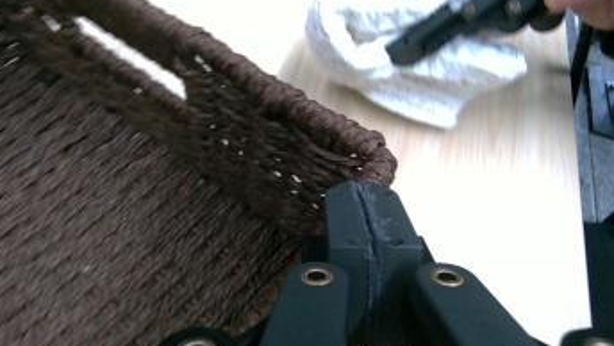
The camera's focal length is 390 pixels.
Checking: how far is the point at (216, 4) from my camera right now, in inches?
13 inches.

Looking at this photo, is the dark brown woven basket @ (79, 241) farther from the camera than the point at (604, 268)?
No.

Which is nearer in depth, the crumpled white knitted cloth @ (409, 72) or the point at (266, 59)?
The crumpled white knitted cloth @ (409, 72).

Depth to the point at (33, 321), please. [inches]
8 inches.

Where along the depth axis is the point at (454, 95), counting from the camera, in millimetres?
258 millimetres.

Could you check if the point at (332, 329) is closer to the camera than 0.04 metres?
No.

